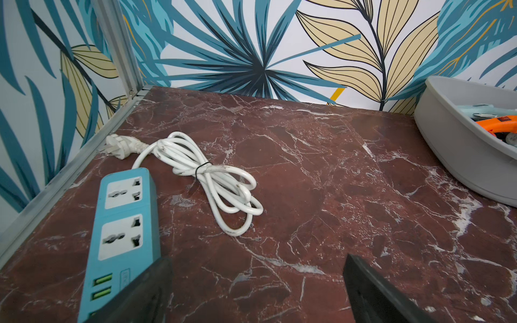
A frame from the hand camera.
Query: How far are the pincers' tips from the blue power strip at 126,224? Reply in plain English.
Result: 154 mm in a straight line.
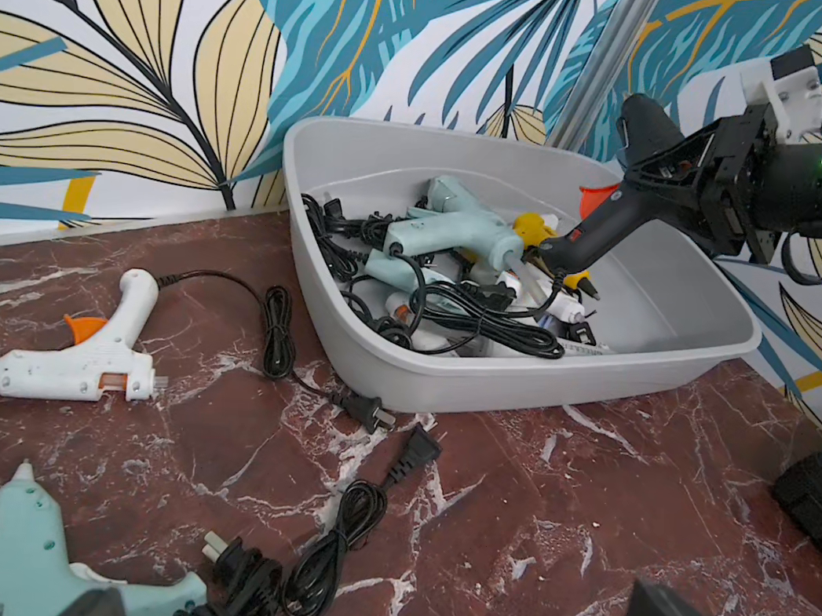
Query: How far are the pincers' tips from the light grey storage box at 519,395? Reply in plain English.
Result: 367 mm in a straight line.
